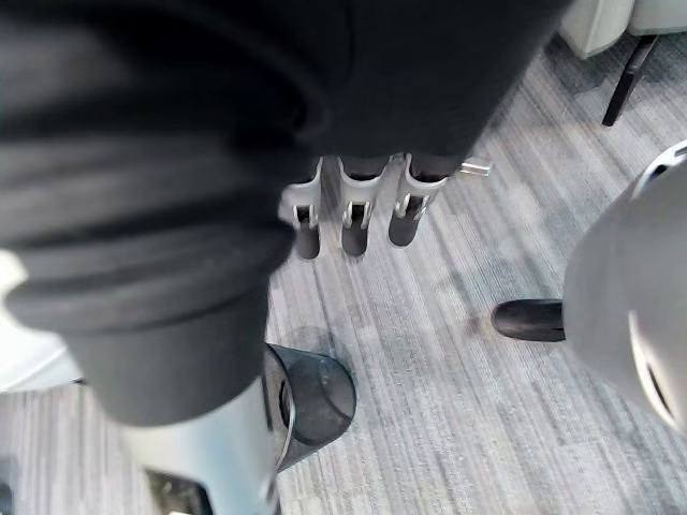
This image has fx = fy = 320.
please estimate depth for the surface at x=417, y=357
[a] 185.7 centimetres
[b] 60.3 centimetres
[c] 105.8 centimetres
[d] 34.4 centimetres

b

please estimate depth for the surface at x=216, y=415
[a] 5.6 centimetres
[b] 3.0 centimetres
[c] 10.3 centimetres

a

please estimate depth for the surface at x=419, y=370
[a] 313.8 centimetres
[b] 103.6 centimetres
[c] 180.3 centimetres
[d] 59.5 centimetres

d

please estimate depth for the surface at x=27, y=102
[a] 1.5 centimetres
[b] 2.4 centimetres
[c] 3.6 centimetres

c

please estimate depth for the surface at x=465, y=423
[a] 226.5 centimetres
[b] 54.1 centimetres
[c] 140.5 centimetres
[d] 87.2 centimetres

b

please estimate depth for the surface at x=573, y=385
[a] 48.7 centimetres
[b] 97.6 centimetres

a

